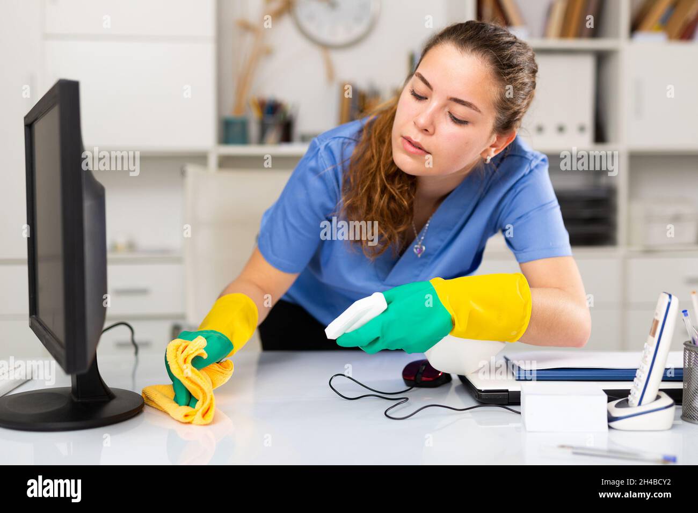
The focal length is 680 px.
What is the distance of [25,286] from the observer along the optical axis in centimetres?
231

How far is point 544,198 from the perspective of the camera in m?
1.23

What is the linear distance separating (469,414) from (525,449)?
136 mm

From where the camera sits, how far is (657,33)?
8.80ft

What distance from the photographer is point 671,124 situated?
2654 mm

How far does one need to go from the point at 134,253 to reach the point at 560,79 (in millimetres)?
1805

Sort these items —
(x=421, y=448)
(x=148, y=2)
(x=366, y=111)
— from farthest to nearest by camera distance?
(x=148, y=2)
(x=366, y=111)
(x=421, y=448)

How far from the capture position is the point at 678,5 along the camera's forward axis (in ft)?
8.82

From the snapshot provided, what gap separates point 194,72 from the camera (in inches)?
100

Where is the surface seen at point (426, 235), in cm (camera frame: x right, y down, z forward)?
(15, -4, 130)

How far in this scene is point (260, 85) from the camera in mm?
2818

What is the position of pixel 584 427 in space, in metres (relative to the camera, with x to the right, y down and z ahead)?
(0.28, 0.20, 0.81)

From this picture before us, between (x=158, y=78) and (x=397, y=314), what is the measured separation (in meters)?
1.96

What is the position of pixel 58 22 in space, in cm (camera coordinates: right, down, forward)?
(-106, -86, 247)

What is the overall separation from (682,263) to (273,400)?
2142mm

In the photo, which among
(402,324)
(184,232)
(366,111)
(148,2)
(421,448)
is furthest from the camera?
(148,2)

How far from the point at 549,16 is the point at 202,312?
187cm

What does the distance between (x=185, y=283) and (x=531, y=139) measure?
4.97 ft

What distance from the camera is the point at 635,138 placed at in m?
2.65

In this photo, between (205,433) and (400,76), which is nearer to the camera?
(205,433)

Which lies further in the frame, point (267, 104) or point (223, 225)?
point (267, 104)

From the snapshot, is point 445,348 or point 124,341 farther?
point 124,341

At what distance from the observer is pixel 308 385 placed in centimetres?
102
